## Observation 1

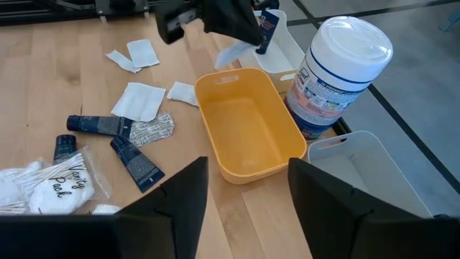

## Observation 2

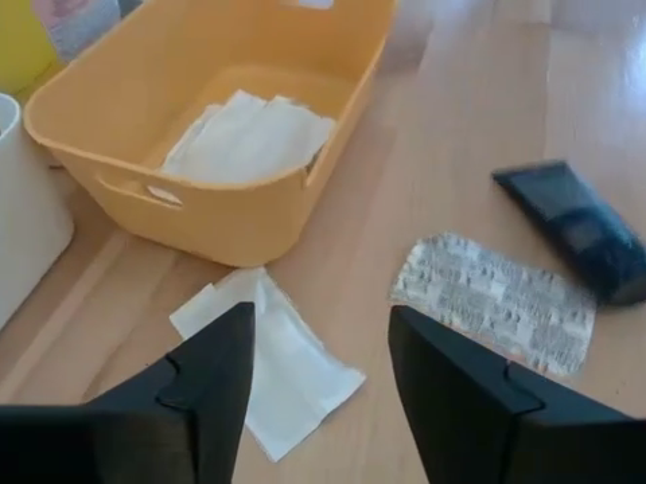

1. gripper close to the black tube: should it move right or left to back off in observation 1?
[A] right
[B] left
A
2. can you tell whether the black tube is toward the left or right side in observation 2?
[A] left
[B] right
B
